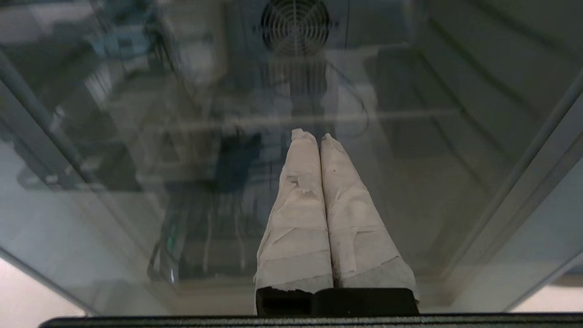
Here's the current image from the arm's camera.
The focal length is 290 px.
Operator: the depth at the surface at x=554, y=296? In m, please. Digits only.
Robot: 0.344
